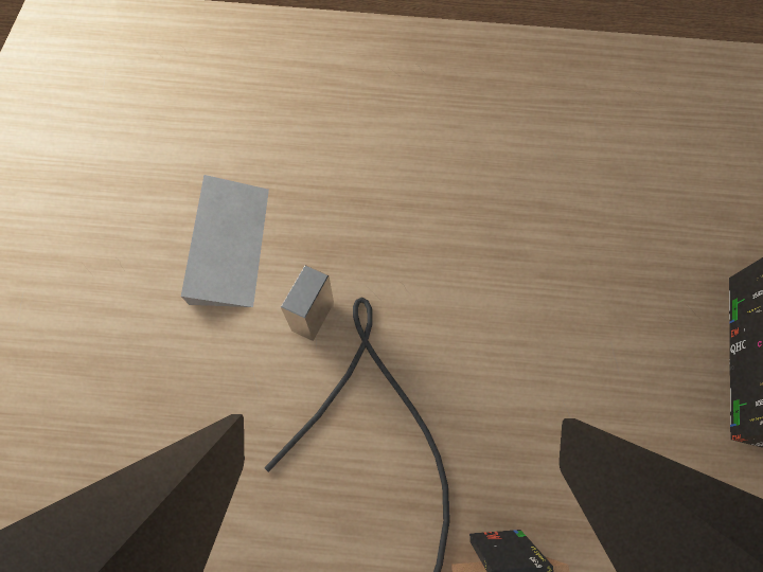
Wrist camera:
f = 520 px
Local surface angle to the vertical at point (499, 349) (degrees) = 90
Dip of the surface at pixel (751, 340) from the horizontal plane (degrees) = 90
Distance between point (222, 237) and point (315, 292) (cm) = 13.7
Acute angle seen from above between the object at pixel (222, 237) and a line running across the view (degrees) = 88
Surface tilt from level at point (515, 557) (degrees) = 75
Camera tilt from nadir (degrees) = 22
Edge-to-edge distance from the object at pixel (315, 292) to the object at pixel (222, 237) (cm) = 4.4
